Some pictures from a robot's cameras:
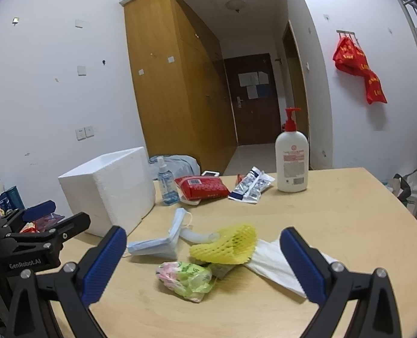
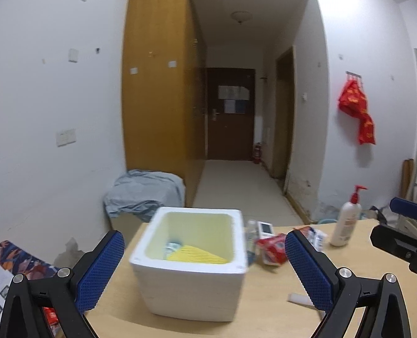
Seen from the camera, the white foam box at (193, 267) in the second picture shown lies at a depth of 245 millimeters.
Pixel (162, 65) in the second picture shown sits 1461 millimeters from the camera.
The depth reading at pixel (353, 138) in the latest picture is 1423 millimeters.
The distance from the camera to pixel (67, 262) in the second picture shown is 847 millimeters.
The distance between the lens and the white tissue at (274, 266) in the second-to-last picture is 209 millimeters.
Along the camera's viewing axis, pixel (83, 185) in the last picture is 1103 millimeters out.
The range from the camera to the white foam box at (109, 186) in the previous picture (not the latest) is 324 millimeters.
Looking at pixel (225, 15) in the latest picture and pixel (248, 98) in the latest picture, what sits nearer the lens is pixel (225, 15) in the latest picture.
